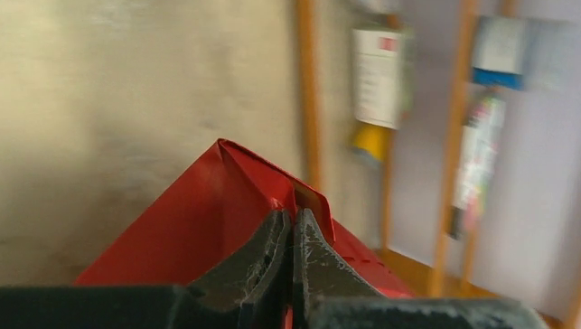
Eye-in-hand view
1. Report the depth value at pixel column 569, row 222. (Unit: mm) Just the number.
450
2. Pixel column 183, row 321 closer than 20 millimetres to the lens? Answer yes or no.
No.
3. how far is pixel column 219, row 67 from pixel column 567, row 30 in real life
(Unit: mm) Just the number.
293
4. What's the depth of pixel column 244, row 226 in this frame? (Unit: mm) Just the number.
155
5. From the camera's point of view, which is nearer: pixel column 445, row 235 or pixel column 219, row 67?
pixel column 219, row 67
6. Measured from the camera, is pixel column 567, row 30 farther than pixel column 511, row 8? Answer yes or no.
No.
